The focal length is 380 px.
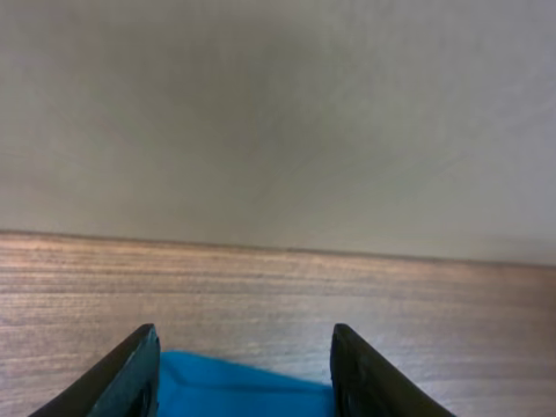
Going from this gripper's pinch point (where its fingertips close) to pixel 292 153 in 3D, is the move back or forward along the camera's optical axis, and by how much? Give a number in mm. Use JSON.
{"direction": "forward", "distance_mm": 64}

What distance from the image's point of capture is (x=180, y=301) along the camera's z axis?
22.1 cm

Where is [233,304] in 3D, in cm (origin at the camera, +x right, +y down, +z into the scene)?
(-2.9, 6.1, 23.8)

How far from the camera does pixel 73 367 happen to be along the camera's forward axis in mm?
178

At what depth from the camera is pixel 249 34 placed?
10.2 centimetres

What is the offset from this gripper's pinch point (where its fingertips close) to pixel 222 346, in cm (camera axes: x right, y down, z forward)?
(-2.5, 4.9, 12.7)

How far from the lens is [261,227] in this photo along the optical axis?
23.0 centimetres

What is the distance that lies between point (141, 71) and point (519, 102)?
13.9 centimetres

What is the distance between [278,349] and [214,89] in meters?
0.177

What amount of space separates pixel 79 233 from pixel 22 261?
3.1cm

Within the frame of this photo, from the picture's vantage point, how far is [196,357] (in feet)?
0.681

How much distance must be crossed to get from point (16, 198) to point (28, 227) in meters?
0.034

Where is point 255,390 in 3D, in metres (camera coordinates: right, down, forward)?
(-0.013, 0.105, 0.214)

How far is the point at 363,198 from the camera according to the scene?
0.697 ft

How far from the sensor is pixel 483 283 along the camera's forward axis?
1.268 feet

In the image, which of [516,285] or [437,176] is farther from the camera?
[516,285]

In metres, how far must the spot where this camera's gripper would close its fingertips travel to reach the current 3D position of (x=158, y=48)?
0.082

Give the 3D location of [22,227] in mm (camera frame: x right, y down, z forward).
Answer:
(-134, 10, 187)

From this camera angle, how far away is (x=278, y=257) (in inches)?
10.73

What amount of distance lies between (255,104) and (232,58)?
0.022 metres

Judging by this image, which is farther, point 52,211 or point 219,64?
point 52,211

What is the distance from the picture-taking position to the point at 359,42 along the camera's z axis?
4.36 inches

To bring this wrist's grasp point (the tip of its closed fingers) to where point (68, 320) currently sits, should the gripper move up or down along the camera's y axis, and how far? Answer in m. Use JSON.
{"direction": "down", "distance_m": 0.024}

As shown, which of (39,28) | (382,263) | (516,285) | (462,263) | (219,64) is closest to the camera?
(39,28)

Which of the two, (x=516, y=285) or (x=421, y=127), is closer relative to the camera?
(x=421, y=127)

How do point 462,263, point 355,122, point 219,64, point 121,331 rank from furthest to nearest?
1. point 462,263
2. point 121,331
3. point 355,122
4. point 219,64

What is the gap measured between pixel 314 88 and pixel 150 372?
0.097m
